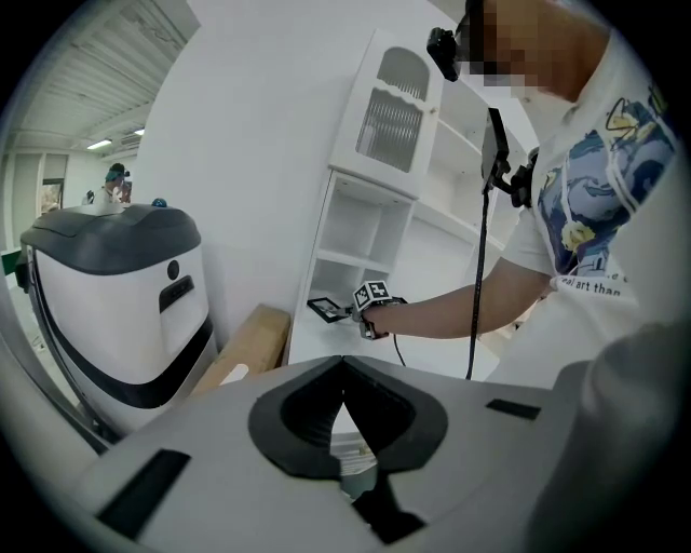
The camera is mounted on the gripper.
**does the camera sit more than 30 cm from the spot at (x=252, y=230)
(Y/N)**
Y

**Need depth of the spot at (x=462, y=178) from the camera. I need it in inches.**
roughly 26.1 in

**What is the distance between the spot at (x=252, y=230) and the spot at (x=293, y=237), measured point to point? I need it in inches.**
roughly 7.7 in

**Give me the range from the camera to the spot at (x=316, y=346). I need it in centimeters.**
roughly 47.5 cm

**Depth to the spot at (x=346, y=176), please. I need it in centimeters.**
roughly 42.5 cm

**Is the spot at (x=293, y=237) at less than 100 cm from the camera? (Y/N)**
Y

